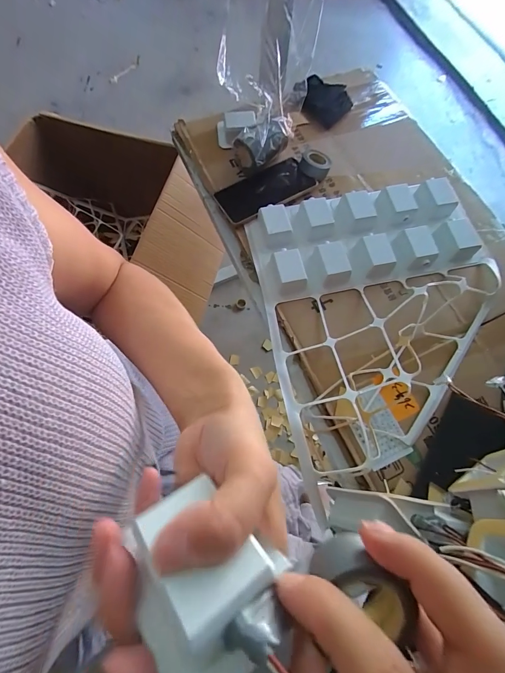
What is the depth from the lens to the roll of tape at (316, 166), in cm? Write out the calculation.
Edges: (301, 158), (328, 172)
Actual size parallel to the image plane ≈ 5.3 cm
Size in pixels = √((328 - 301)² + (172 - 158)²) = 30 px
Focal length ≈ 310 px
Depth = focal length · actual size / size in pixels = 310 · 5.3 / 30 = 54.8 cm
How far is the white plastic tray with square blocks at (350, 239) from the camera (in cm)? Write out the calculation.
Edges: (253, 258), (469, 220)
Actual size parallel to the image plane ≈ 33.9 cm
Size in pixels = √((469 - 253)² + (258 - 220)²) = 219 px
Depth = focal length · actual size / size in pixels = 310 · 33.9 / 219 = 48.0 cm
